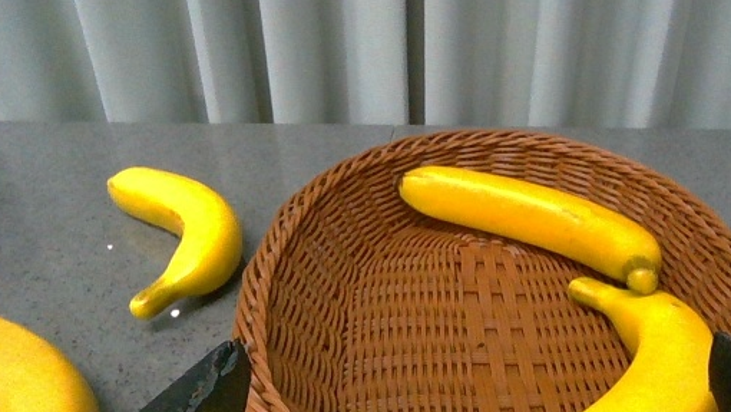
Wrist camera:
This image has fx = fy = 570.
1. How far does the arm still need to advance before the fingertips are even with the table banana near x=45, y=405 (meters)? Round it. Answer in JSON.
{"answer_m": 0.10}
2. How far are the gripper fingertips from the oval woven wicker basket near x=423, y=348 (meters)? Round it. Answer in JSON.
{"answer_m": 0.22}
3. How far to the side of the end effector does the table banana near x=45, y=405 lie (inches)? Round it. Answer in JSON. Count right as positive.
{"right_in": -7}
